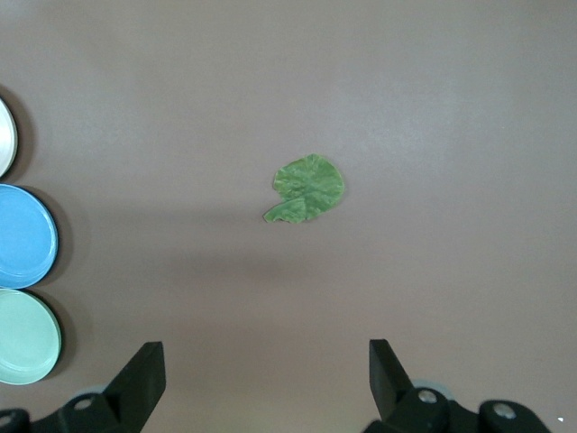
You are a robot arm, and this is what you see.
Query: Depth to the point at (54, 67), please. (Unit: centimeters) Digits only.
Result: 61.3
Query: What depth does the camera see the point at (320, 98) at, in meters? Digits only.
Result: 0.571
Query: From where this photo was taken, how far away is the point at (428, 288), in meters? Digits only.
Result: 0.598
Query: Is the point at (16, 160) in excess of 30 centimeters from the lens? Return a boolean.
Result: true
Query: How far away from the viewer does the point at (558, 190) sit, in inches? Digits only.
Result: 21.7
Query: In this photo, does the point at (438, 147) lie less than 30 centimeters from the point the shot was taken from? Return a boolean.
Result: false
